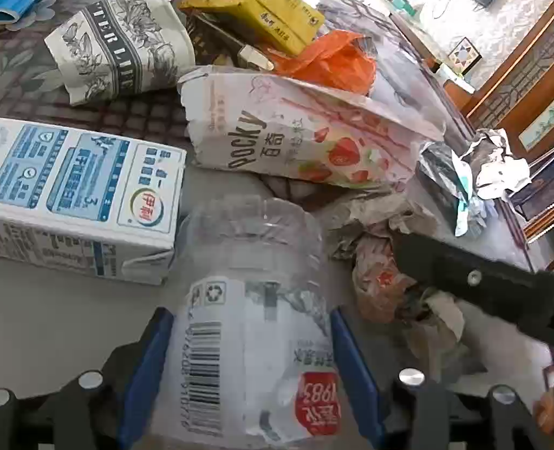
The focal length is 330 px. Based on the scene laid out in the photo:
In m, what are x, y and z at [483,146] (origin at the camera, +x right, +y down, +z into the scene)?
(0.239, -0.090, 0.322)

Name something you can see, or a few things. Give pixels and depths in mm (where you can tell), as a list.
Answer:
- clear plastic bottle [255, 323]
- yellow box [255, 6]: 165 mm
- orange plastic bag [325, 58]: 226 mm
- pink snack bag [298, 134]: 177 mm

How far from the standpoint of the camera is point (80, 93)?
0.534 feet

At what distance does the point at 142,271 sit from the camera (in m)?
0.125

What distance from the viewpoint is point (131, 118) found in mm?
188

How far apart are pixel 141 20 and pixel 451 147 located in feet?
1.200

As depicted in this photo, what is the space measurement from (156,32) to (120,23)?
24 millimetres

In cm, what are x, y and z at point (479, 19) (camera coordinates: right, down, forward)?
(191.7, -189.3, 222.5)

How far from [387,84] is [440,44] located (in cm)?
321.6

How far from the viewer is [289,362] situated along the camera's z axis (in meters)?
0.087

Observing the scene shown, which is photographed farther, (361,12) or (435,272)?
(361,12)

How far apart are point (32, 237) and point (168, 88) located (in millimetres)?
154

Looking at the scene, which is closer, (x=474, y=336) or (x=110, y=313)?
(x=110, y=313)

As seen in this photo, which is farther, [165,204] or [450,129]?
[450,129]

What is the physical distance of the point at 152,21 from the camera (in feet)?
0.541

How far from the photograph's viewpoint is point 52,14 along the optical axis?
0.217m

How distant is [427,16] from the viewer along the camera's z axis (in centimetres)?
285.3

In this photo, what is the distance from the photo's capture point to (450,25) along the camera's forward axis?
256.4cm
